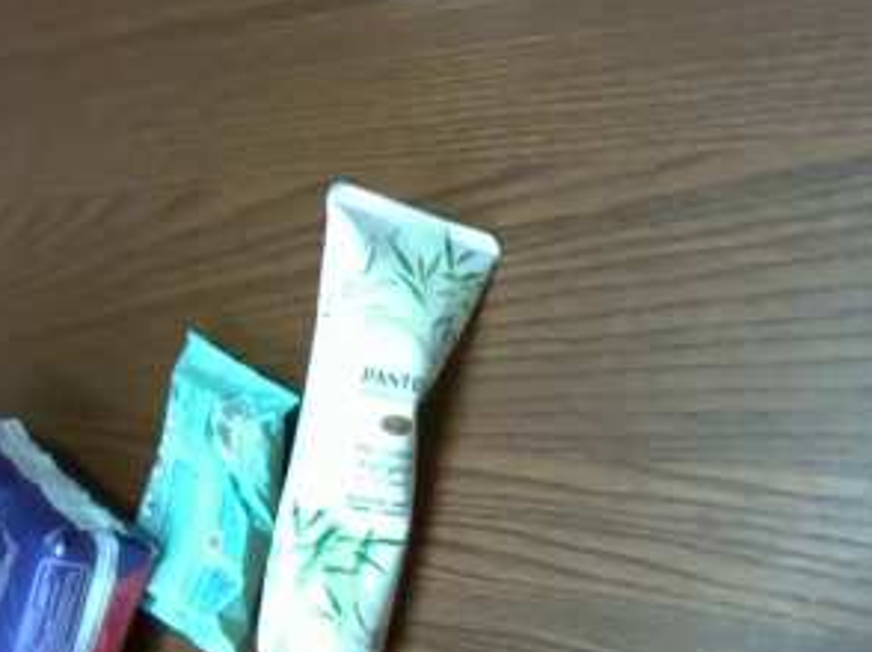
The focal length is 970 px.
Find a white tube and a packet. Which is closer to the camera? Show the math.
White tube: pixel (404, 262), depth ≈ 36.7 cm
Packet: pixel (206, 511), depth ≈ 42.6 cm
Depths: 36.7 < 42.6
Closer: white tube
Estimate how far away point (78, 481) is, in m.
0.50
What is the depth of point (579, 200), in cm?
38.7
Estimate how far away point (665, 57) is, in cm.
37.6
